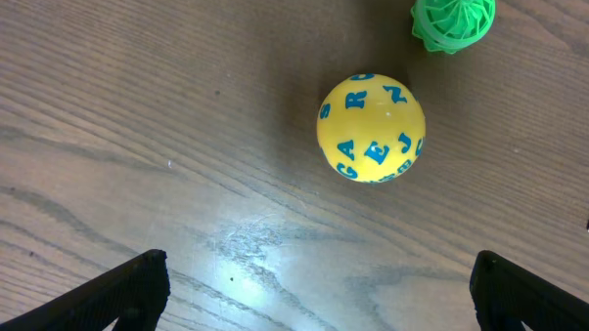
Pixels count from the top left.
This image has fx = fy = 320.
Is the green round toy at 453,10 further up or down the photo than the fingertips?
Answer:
up
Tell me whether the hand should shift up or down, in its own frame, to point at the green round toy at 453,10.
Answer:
up
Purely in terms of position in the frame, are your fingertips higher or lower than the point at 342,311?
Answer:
higher
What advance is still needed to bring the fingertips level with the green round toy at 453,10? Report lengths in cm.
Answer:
~15.2 cm
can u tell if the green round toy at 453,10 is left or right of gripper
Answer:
right
